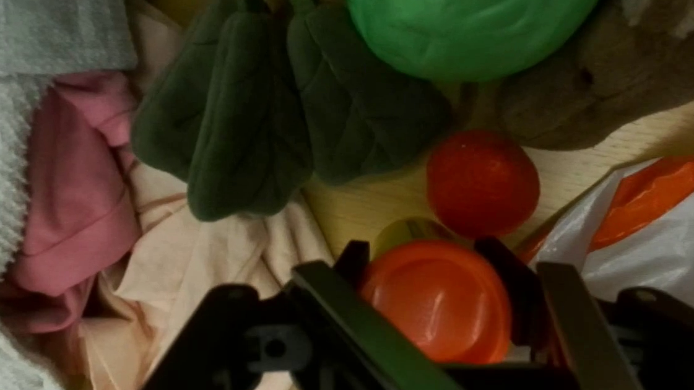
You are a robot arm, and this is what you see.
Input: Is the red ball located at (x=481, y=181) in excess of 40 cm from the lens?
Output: No
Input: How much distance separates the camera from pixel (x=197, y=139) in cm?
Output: 16.2
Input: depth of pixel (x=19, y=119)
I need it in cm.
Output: 15.9
